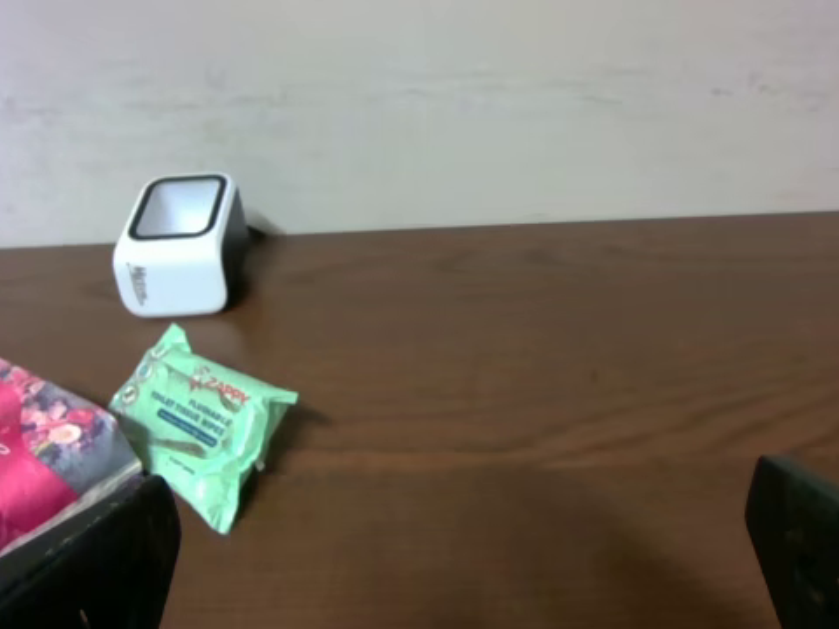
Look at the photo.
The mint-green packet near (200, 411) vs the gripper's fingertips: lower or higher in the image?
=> higher
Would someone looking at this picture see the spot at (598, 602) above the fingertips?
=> no
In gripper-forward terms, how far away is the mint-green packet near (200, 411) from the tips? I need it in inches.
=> 7.4in
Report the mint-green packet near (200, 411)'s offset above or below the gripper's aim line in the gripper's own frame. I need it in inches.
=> down: 4.2in
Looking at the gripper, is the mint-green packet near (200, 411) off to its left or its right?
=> left
